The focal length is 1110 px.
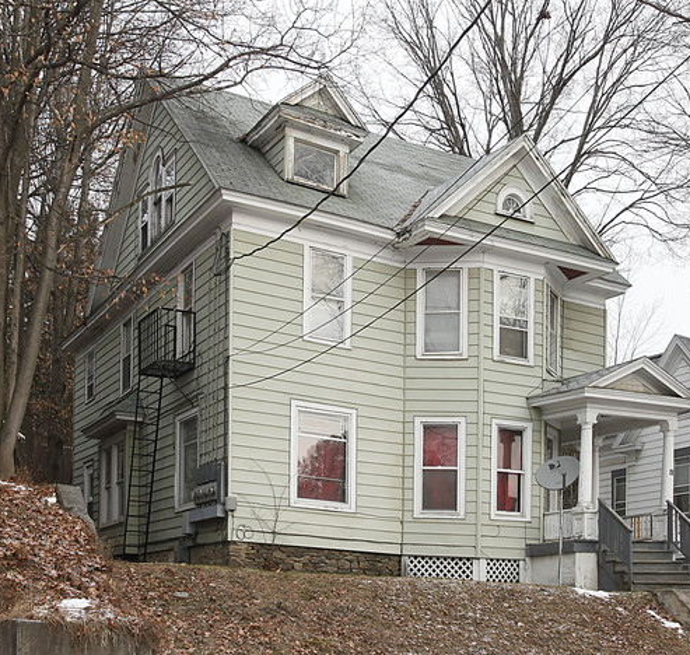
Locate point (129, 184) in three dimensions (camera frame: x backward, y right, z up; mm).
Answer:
(-24127, -4613, 3081)

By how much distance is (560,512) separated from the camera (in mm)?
18417

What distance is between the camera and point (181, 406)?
778 inches

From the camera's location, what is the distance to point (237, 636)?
11.9 metres

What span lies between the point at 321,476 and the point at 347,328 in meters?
2.60

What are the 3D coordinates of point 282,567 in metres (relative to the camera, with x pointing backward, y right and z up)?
(-17.49, -0.98, -3.74)

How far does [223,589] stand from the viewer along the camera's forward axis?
1307 centimetres

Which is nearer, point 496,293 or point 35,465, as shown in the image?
point 496,293

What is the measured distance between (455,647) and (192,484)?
7.27m

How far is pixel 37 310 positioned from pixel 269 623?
20.4 feet

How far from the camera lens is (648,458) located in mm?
26048

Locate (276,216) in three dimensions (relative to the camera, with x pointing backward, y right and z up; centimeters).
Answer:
(-1838, -112, 183)

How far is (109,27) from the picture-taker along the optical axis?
57.5 ft

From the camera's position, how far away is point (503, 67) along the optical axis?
3289 cm

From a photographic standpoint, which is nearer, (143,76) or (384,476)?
(143,76)

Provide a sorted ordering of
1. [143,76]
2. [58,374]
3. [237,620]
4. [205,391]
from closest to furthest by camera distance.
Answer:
[237,620] → [143,76] → [205,391] → [58,374]

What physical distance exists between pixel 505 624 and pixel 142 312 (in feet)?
35.2

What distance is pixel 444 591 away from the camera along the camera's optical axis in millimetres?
15026

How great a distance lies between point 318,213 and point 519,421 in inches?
203

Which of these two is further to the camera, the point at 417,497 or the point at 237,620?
the point at 417,497

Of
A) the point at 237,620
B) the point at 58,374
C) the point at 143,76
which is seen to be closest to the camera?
the point at 237,620

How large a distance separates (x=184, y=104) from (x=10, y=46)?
10.3 feet

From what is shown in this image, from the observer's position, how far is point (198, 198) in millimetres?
19416
